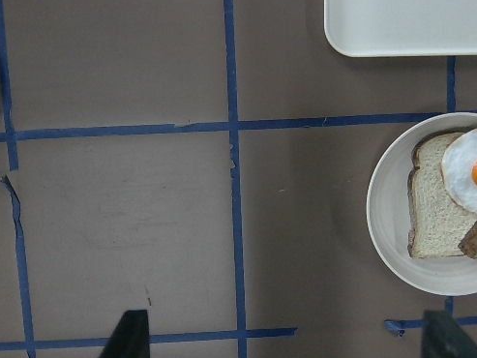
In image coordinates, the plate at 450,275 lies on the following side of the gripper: right.
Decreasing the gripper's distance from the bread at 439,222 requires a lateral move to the right.
